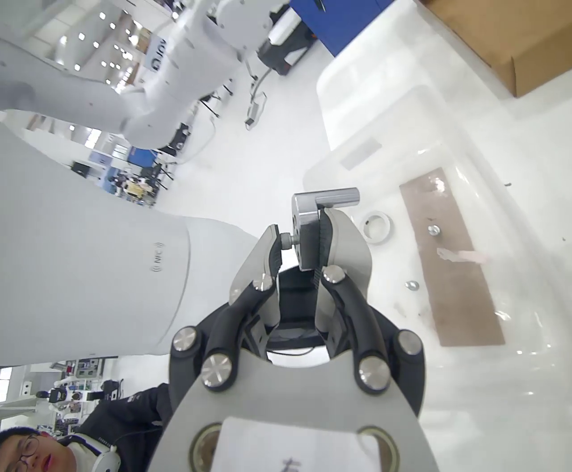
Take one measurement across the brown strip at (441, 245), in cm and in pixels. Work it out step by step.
Physical span ~ 21.4 cm
Edges: (420, 176), (473, 345)
Span in the image = sqrt((473 - 420)**2 + (345 - 176)**2) = 177 px
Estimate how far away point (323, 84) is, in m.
0.500
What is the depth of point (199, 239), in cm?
32.6
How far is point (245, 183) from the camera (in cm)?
212.3
